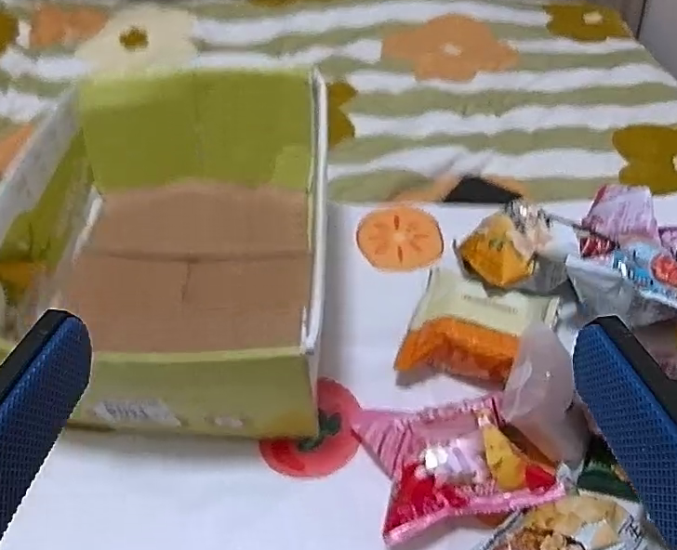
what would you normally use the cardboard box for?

It's used for holding, storing or shipping things.

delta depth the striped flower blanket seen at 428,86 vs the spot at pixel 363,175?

~17.1 centimeters

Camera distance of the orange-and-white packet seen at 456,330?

~43.0 centimeters

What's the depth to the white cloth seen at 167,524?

~37.0 centimeters

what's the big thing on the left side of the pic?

open green cardboard box

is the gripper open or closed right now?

The gripper is open, with its jaws wide apart.

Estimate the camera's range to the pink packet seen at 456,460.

~35.4 centimeters

